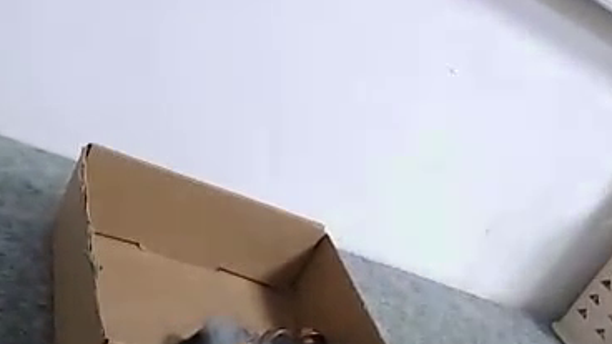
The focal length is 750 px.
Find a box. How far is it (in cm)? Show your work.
Pixel: (160, 253)
Edge pixels: (53, 279), (360, 297)
Span in pixels = sqrt((360 - 53)^2 + (297 - 279)^2) = 308 px
Physical span: about 16.2 cm
Depth = focal length * physical span / span in pixels = 750 * 16.2 / 308 = 39.4 cm
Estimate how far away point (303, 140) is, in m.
0.513
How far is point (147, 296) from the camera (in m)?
0.388
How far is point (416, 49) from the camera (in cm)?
49.7
